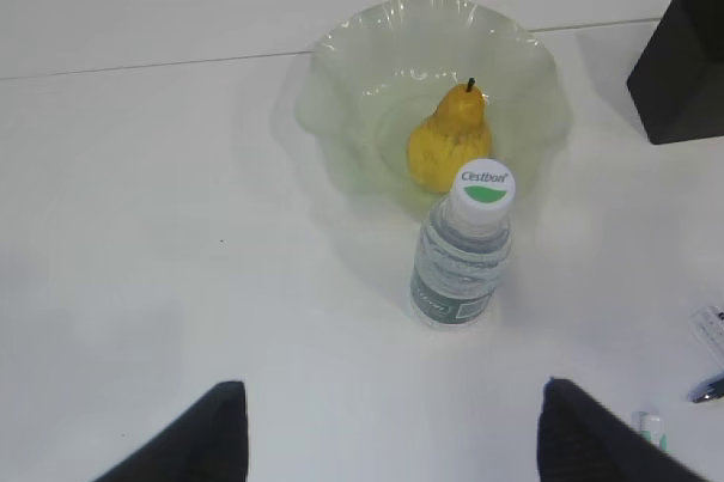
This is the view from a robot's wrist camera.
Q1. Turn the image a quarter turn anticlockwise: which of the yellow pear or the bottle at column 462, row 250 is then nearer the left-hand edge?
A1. The yellow pear

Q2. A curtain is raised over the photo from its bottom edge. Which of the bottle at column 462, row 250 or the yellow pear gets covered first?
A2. The bottle

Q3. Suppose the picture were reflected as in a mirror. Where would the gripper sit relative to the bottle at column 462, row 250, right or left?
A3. Right

